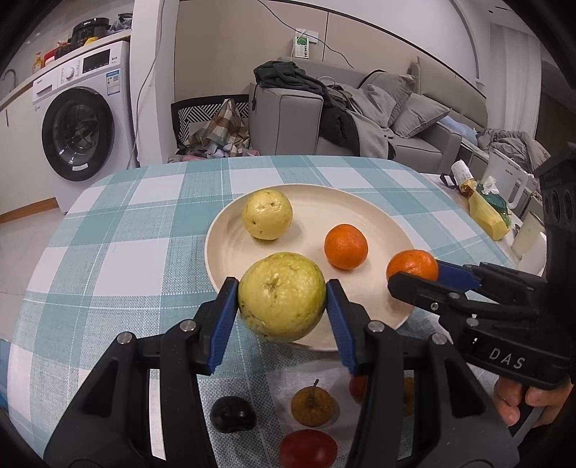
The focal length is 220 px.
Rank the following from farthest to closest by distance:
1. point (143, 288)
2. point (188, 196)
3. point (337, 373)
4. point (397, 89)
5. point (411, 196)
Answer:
point (397, 89) → point (411, 196) → point (188, 196) → point (143, 288) → point (337, 373)

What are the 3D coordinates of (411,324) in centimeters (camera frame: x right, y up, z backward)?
(11.2, -8.5, -15.4)

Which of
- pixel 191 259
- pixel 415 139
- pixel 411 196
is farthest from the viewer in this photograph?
pixel 415 139

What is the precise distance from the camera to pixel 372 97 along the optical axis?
1.044 metres

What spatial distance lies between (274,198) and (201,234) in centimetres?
8.9

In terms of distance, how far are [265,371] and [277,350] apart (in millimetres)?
19

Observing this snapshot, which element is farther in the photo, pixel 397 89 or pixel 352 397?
pixel 397 89

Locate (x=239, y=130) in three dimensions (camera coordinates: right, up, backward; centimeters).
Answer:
(-27.8, 63.5, -134.6)

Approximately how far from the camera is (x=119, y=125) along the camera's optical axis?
28.40 inches

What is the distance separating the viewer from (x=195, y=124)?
1.300 meters

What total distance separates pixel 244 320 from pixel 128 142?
1.070 metres

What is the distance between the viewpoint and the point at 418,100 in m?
1.110

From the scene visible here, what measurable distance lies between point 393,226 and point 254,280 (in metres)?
0.178

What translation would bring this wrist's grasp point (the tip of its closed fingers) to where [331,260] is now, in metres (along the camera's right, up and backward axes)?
(0.043, 0.006, -0.054)

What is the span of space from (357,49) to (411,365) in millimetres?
1947

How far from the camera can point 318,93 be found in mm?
790

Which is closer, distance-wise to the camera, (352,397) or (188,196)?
(352,397)

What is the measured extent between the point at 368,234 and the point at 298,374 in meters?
0.167

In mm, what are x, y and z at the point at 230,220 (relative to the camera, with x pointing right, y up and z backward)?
(-50, 6, -215)

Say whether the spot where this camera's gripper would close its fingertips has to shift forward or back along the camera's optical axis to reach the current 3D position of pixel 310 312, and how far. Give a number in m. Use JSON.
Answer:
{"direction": "back", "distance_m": 0.031}

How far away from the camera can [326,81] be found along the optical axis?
1.098 m

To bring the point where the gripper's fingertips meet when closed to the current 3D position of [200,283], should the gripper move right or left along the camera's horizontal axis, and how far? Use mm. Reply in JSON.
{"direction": "left", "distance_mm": 68}

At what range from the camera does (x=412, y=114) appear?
113.9 centimetres

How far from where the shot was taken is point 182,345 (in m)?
0.064

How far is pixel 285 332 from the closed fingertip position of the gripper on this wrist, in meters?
0.037

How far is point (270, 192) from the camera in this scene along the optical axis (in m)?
0.197
